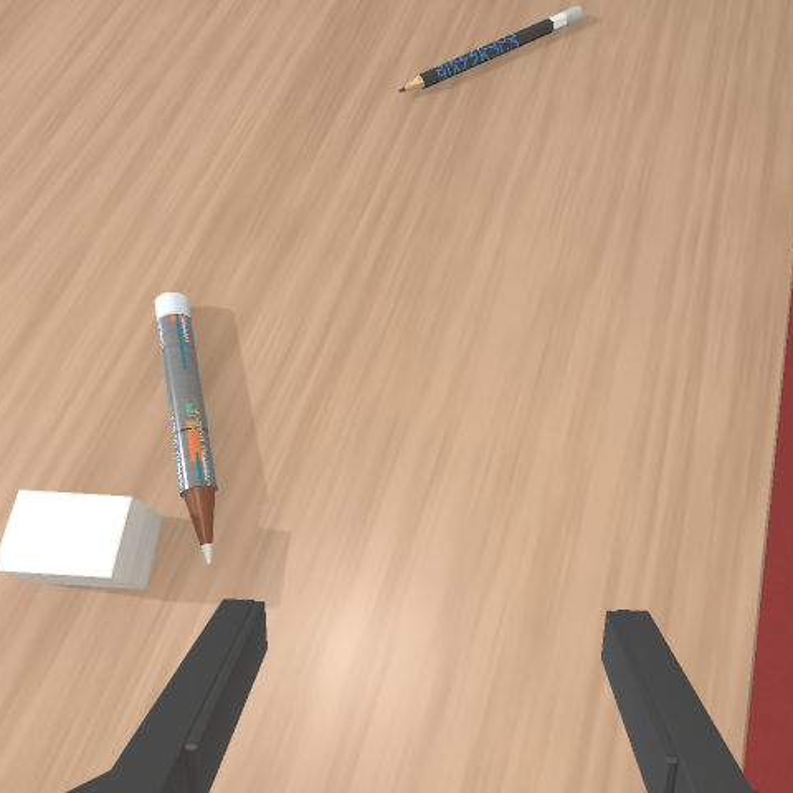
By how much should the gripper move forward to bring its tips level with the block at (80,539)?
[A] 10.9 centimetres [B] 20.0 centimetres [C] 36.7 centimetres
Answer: A
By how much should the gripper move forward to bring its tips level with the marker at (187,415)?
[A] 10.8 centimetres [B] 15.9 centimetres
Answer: B
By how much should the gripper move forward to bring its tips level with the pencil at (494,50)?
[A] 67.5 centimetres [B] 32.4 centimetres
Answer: B
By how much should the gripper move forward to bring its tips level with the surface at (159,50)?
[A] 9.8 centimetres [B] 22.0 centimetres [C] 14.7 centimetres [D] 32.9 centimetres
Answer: D
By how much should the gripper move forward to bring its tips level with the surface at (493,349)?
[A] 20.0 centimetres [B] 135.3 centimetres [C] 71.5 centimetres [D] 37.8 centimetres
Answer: A
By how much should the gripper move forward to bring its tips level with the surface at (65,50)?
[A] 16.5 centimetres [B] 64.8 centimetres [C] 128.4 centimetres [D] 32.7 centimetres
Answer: D
